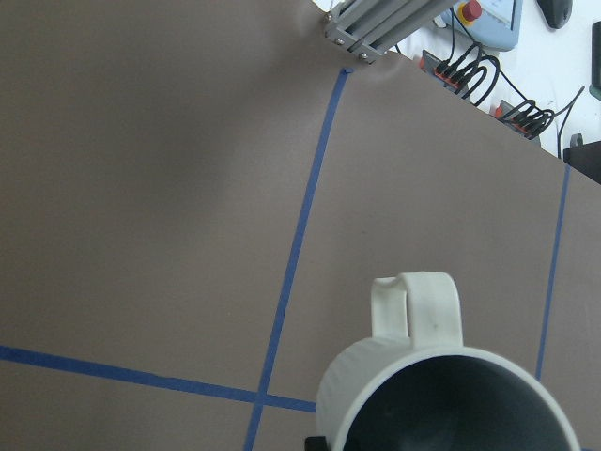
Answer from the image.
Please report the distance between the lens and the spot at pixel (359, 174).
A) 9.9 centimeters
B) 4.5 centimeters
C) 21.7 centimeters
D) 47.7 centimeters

D

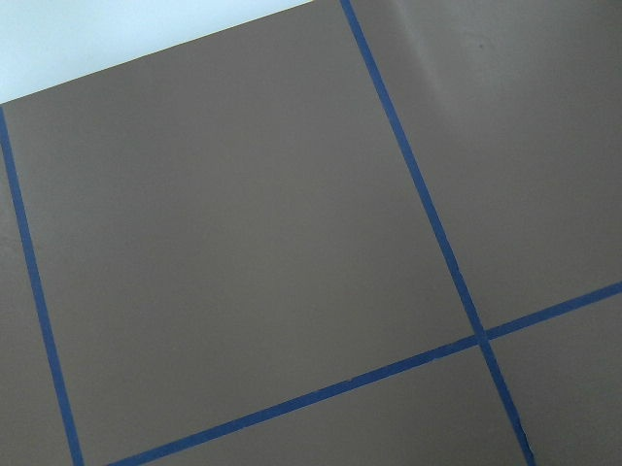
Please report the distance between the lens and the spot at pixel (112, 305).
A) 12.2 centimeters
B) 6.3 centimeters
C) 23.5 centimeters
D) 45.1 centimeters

D

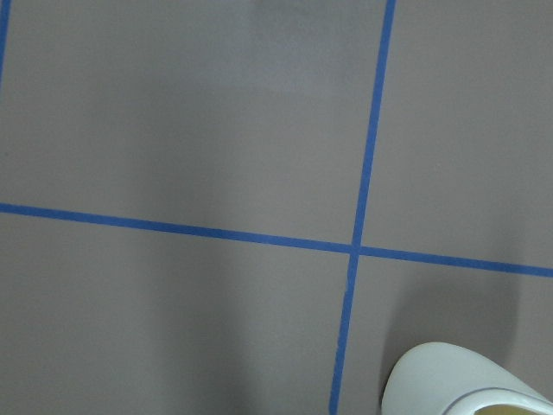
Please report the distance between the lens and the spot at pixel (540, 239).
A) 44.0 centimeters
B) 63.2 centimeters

A

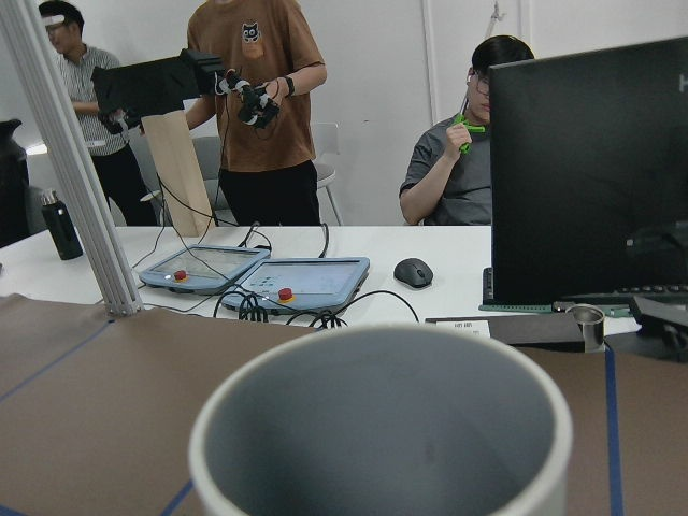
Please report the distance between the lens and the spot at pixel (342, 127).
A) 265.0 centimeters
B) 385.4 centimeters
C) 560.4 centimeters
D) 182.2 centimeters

A

